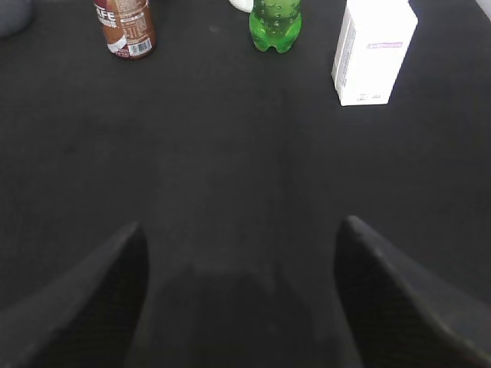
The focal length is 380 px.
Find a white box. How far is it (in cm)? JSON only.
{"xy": [377, 28], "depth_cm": 32.1}
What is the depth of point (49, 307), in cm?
7.3
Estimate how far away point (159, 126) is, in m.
0.363
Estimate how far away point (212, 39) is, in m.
0.445
